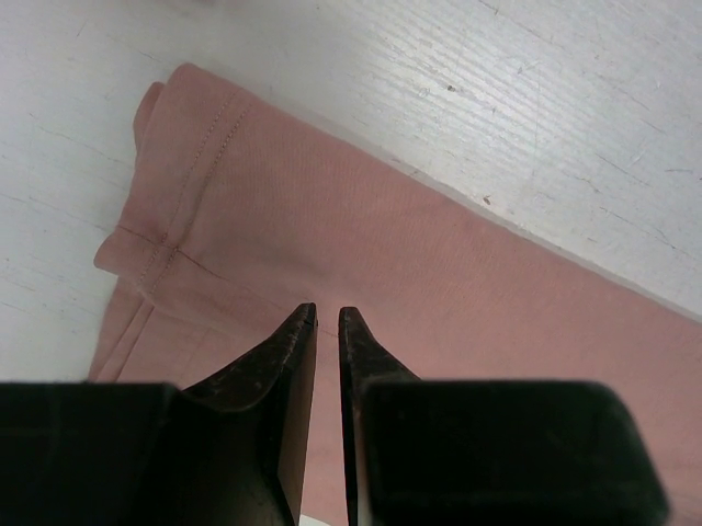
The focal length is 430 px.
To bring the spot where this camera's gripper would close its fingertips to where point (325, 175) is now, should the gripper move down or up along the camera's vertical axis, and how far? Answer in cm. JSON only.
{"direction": "up", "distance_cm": 5.3}

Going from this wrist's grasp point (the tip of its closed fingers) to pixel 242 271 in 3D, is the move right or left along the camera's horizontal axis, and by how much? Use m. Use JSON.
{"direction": "left", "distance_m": 0.038}

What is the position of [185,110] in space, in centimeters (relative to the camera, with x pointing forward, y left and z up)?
(15.6, 5.7, 5.7)

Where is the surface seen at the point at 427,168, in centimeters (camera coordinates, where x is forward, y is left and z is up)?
(17.4, -3.4, 4.0)

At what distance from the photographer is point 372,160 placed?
171 mm

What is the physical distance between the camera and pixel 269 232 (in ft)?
0.593

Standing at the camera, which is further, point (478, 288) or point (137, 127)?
point (478, 288)

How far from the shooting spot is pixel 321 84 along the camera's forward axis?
16.2cm

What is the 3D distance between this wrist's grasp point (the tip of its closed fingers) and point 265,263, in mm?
51

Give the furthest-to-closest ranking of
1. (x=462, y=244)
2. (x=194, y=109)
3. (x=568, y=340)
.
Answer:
(x=568, y=340) > (x=462, y=244) > (x=194, y=109)

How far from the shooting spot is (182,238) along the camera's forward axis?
17.7cm

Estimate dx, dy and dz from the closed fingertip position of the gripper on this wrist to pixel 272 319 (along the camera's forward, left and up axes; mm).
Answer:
(49, 27, -7)

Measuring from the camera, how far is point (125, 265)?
0.176m

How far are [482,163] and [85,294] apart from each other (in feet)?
0.610

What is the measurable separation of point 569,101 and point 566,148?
18mm

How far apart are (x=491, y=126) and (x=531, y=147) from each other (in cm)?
1.9

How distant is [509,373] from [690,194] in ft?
0.360

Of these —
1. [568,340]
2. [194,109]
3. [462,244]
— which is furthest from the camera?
[568,340]

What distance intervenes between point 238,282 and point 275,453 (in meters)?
0.123

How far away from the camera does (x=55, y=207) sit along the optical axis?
0.181m

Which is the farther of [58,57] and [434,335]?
[434,335]

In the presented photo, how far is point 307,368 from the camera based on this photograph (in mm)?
133

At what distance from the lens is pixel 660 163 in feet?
0.568

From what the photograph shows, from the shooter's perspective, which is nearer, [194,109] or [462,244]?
[194,109]

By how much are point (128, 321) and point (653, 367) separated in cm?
25.9

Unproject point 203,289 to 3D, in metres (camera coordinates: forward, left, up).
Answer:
(0.188, 0.061, -0.010)

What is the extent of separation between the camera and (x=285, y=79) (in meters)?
0.161
